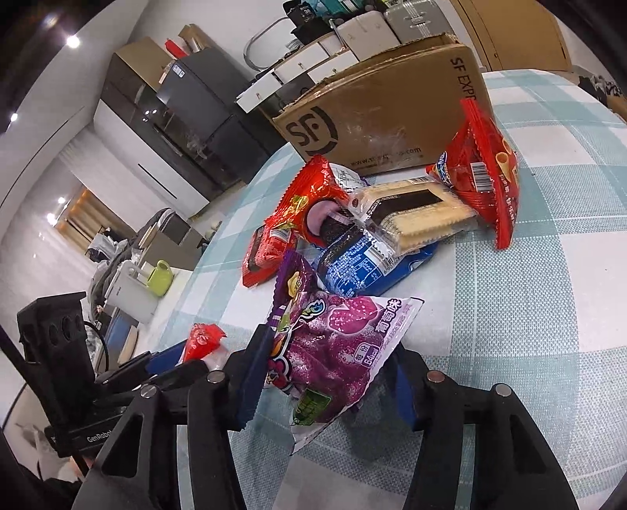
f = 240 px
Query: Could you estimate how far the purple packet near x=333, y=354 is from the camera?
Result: 4.0 in or so.
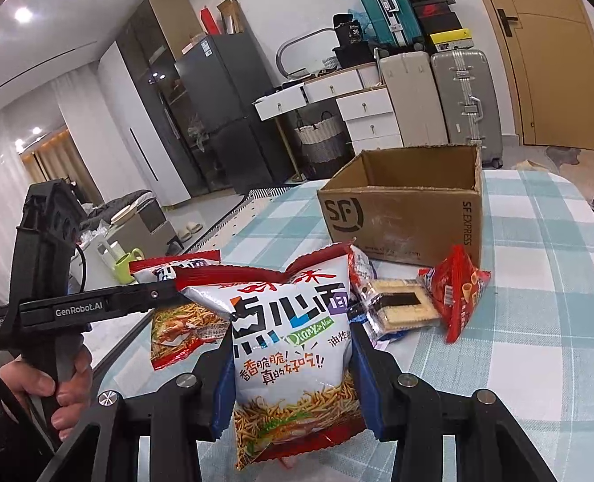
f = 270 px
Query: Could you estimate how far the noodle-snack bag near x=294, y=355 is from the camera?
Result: 3.8 in or so.
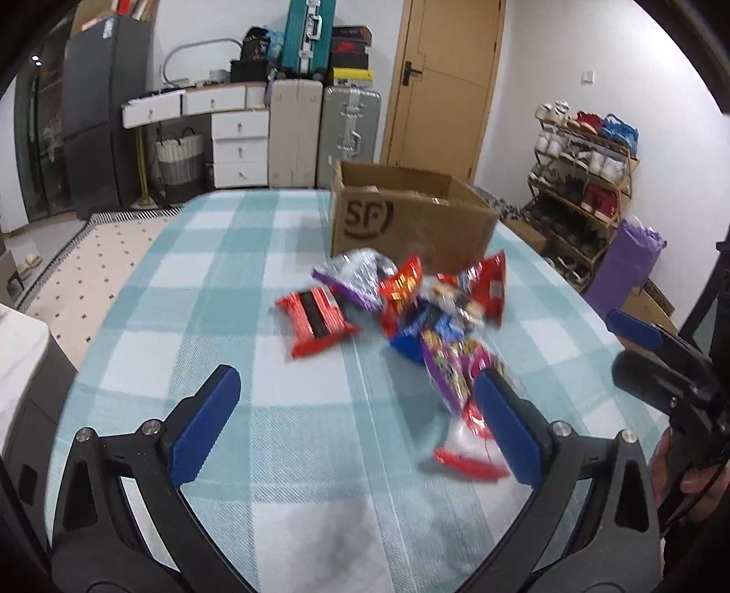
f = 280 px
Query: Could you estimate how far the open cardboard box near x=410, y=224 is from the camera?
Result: 13.0 in or so.
